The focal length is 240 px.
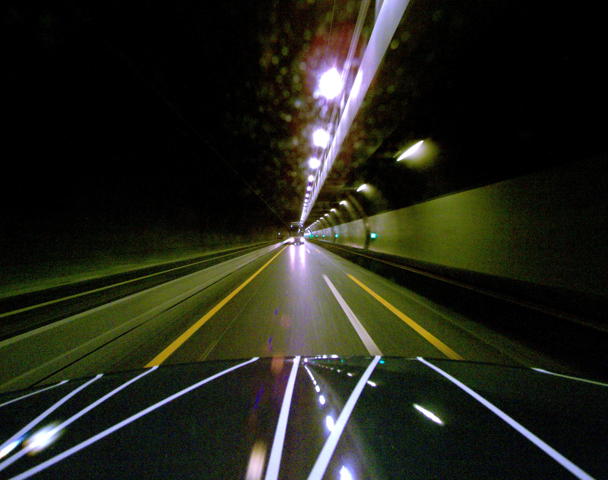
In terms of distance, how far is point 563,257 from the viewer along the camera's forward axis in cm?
597

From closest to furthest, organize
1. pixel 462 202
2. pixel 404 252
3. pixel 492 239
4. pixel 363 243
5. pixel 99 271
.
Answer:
pixel 492 239, pixel 462 202, pixel 99 271, pixel 404 252, pixel 363 243

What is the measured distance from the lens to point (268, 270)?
11.4m

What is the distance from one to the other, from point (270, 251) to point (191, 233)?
768 centimetres

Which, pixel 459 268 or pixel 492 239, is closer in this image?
pixel 492 239

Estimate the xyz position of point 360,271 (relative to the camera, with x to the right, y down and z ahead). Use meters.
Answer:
(2.42, 1.37, 10.37)

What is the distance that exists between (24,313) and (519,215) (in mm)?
13261

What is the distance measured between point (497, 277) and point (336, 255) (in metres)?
11.1

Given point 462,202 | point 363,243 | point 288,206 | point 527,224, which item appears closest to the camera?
point 527,224

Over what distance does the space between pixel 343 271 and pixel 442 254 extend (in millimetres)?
4578

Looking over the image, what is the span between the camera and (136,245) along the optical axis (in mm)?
14711

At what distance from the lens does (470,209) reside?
8.95 meters

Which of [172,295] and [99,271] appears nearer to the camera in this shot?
[172,295]

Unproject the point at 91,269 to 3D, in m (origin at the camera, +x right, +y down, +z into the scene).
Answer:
(-10.29, 1.44, 11.21)

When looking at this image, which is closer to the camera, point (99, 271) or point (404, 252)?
point (99, 271)

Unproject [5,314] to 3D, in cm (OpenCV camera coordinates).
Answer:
(-709, 176, 545)

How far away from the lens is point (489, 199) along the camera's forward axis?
7.97 metres

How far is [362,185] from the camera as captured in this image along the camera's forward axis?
671 inches

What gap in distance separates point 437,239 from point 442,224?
2.70 ft

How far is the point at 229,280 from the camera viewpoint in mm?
9026

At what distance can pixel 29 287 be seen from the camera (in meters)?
8.21

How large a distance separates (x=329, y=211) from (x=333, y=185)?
64.5 feet

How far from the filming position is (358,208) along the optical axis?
22.6m
